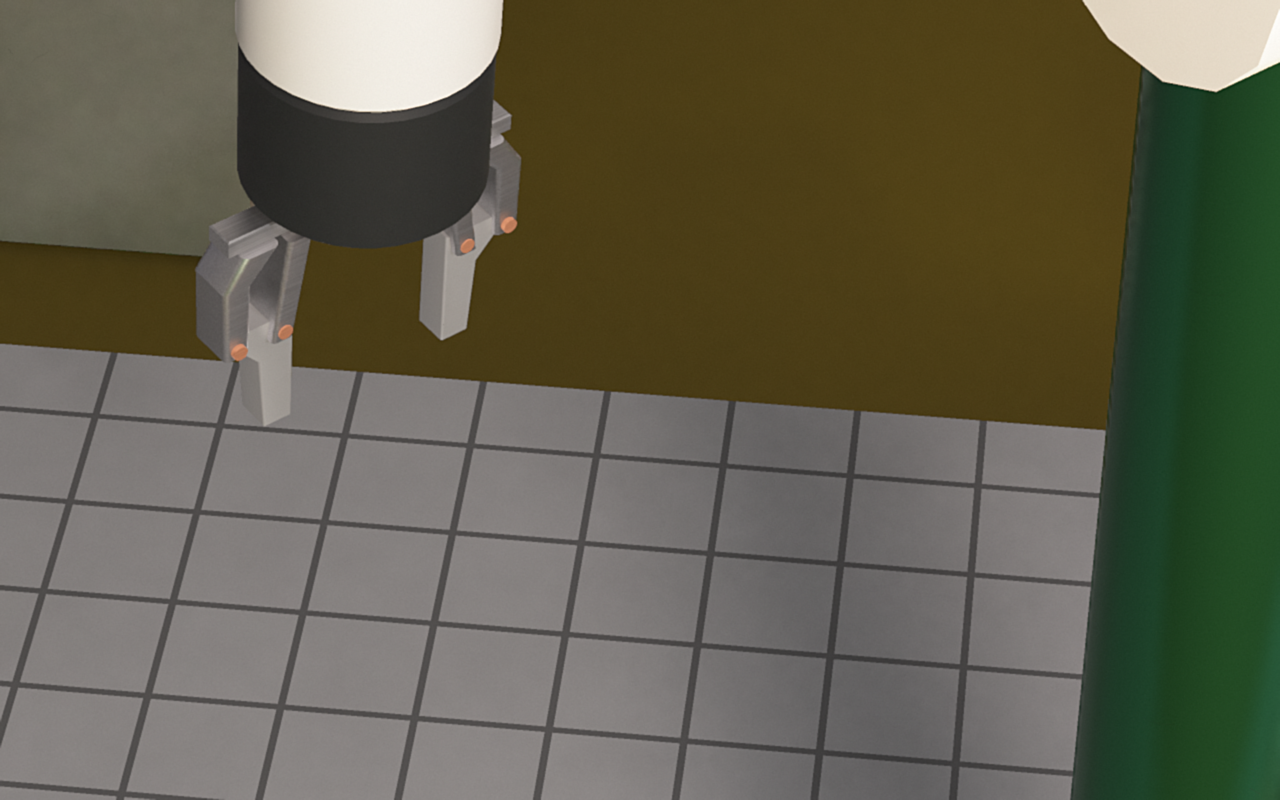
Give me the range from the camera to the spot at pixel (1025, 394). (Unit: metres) About 2.51 m from the camera.
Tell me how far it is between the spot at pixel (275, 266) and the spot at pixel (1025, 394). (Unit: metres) It's about 1.33 m.
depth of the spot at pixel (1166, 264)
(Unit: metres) It's 0.87 m away.
